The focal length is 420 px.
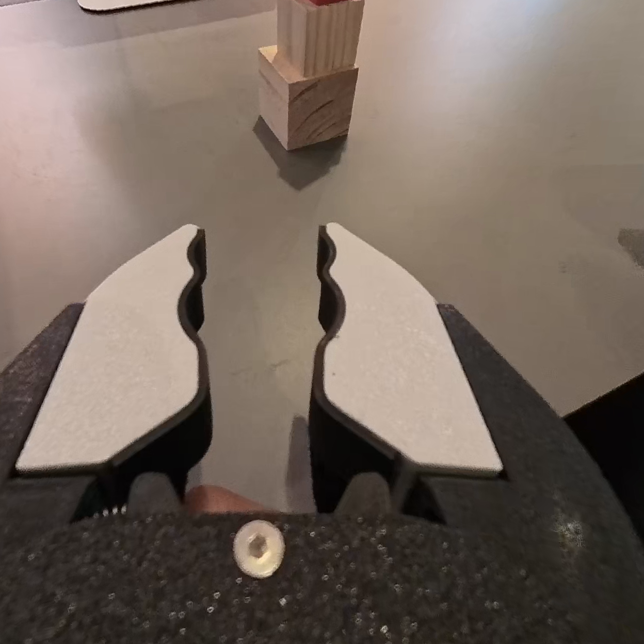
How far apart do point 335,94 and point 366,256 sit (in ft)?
0.655

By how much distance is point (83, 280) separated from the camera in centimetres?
20.9

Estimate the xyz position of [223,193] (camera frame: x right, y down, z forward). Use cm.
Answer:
(-6.4, -8.4, 25.2)

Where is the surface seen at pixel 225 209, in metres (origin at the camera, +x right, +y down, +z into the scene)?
(-0.061, -0.072, 0.246)

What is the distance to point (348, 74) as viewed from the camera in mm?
251

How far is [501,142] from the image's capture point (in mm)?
303

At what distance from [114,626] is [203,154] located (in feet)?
0.907

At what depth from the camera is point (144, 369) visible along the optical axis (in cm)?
7.5

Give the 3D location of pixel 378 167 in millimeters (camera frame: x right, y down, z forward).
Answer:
(37, -108, 278)

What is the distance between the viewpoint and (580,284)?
242mm

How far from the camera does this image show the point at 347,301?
0.095 metres

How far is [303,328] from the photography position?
0.210 meters

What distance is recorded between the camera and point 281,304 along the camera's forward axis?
21.6 centimetres

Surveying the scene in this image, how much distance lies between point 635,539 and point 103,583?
66mm

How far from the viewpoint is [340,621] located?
0.049 metres
